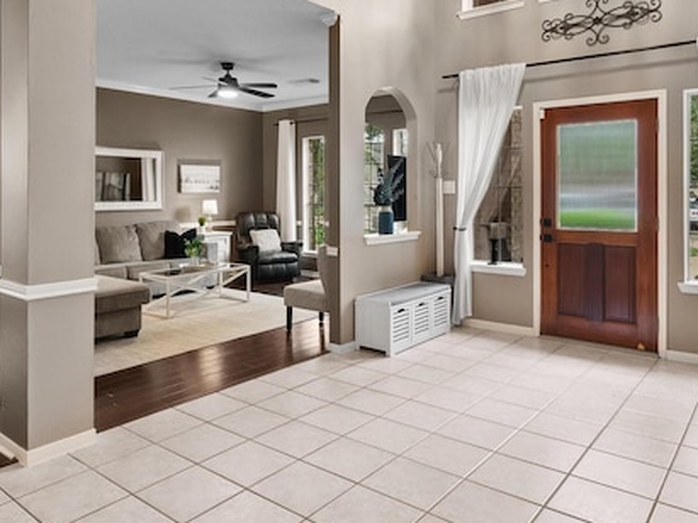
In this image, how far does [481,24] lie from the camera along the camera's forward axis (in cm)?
547

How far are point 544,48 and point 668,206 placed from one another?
175cm

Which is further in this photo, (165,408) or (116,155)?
(116,155)

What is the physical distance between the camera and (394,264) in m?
5.44

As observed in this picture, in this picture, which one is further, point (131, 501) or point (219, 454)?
point (219, 454)

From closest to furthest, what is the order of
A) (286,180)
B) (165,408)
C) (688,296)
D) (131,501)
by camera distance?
(131,501) < (165,408) < (688,296) < (286,180)

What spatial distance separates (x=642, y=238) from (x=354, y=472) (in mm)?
3372

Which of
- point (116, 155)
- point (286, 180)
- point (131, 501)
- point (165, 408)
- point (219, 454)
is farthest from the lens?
point (286, 180)

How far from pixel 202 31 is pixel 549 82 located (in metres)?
3.24

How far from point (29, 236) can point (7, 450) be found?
3.76 feet

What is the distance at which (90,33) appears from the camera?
285 cm

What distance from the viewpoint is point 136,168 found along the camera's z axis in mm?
7829

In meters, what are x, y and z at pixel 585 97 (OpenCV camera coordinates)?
(2.07, -1.46, 4.99)

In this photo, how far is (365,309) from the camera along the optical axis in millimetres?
4894

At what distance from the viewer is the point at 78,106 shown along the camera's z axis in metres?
2.83

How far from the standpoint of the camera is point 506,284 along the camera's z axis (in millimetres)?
5581

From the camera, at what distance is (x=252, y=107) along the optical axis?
9481 millimetres

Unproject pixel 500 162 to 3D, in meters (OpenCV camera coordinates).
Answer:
(1.47, -0.99, 5.57)

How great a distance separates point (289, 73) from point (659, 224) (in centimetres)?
454

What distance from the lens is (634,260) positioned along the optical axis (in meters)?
4.95

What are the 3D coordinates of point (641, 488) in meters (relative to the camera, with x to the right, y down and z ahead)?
(1.34, 1.03, 2.82)

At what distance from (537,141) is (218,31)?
10.3 ft

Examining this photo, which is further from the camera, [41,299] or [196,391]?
[196,391]
